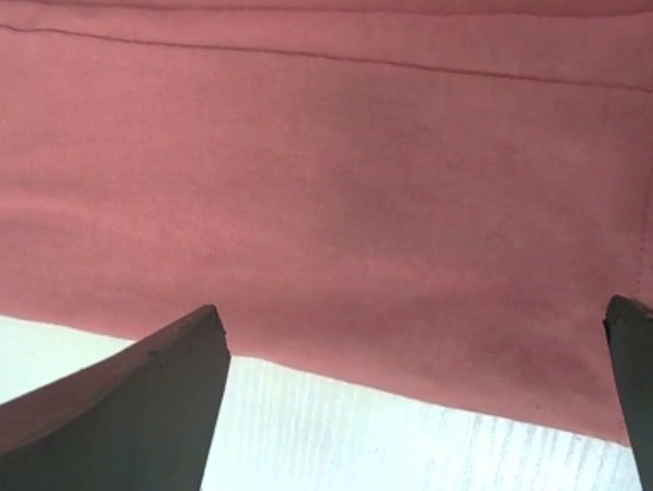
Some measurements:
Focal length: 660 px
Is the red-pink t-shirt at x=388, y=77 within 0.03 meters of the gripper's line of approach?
Yep

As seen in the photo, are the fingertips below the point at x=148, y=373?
Nope

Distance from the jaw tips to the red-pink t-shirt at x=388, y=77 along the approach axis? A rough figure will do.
About 7 centimeters

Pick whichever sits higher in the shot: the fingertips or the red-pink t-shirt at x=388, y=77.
The red-pink t-shirt at x=388, y=77

